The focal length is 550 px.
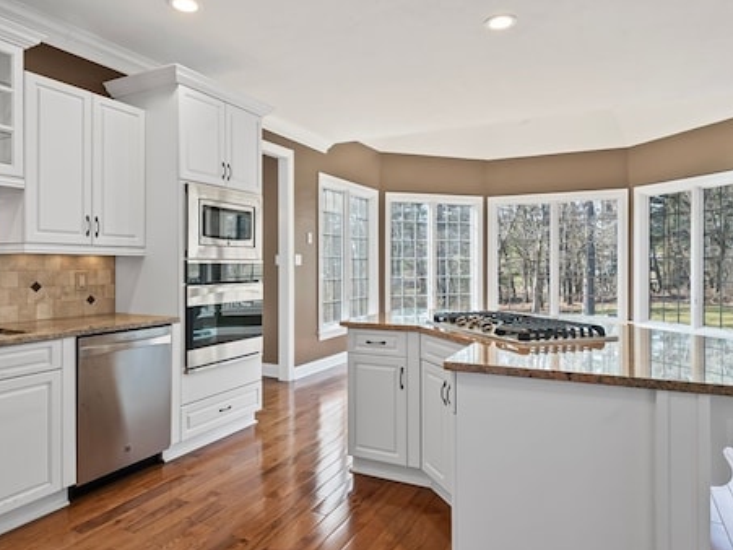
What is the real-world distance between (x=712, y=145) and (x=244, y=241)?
4884 mm

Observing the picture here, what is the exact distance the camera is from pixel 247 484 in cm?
301

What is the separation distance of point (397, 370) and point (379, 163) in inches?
178

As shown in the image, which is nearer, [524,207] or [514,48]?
[514,48]

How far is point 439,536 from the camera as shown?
2472 millimetres

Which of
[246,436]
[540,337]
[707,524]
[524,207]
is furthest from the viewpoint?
[524,207]

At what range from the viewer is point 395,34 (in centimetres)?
320

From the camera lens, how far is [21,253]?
9.11 feet

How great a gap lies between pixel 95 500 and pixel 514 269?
19.2ft

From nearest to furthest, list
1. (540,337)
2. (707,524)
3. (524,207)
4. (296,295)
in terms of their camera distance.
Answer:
(707,524) < (540,337) < (296,295) < (524,207)

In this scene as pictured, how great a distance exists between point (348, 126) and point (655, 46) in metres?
2.69

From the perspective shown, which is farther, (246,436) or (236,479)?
(246,436)

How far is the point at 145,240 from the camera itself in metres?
3.40

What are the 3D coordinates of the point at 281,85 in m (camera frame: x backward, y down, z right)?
(-4.05, -1.41, -0.63)

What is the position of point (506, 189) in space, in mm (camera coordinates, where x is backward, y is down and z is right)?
(-7363, -1139, 1850)

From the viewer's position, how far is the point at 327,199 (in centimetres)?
610

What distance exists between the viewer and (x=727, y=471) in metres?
1.71

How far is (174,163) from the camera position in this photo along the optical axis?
10.8 ft

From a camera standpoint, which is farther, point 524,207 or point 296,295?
point 524,207

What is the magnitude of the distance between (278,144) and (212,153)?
5.78 ft

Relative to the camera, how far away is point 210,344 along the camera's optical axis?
3.53 meters

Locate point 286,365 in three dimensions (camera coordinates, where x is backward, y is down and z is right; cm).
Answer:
(-548, 89, -79)

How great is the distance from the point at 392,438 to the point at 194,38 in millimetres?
2574
